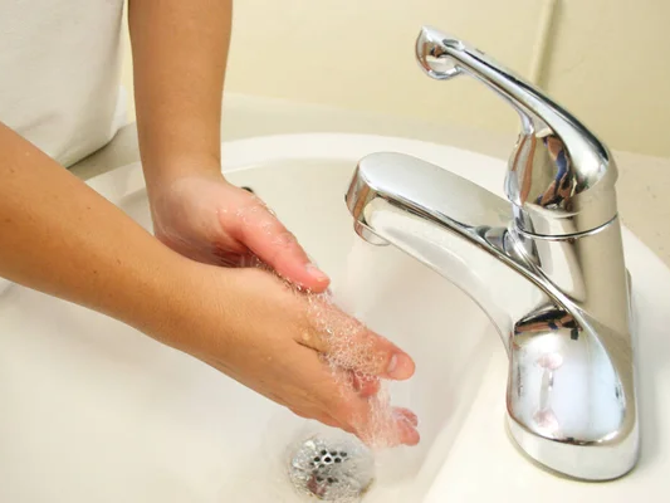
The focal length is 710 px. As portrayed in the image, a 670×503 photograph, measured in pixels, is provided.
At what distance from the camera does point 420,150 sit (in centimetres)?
55

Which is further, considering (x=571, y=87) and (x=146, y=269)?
(x=571, y=87)

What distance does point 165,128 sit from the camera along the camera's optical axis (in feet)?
1.58

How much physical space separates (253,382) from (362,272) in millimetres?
142

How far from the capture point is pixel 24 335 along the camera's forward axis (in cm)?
44

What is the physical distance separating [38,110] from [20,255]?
8.6 inches

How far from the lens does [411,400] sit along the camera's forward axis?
51 centimetres

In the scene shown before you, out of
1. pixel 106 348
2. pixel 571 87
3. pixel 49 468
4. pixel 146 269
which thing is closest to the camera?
pixel 146 269

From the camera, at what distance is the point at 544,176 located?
0.30 m

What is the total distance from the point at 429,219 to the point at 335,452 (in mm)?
232

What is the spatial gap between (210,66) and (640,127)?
69 cm

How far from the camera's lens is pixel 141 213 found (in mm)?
536

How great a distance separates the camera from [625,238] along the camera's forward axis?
466 mm

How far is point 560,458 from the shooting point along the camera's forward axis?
326 mm

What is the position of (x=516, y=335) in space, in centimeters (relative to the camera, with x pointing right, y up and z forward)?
(9, -4, 36)

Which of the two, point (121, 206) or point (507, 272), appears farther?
point (121, 206)

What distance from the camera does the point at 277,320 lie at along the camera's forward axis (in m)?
0.38

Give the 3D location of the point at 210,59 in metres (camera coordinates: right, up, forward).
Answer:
(-0.09, 0.13, 0.50)

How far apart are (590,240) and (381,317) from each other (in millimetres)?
237

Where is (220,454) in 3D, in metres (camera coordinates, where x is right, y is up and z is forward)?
(-0.08, -0.14, 0.50)

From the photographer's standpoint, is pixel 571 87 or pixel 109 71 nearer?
pixel 109 71

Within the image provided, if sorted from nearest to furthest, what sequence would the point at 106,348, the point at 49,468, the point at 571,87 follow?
the point at 49,468 → the point at 106,348 → the point at 571,87

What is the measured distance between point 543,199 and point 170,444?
319 mm
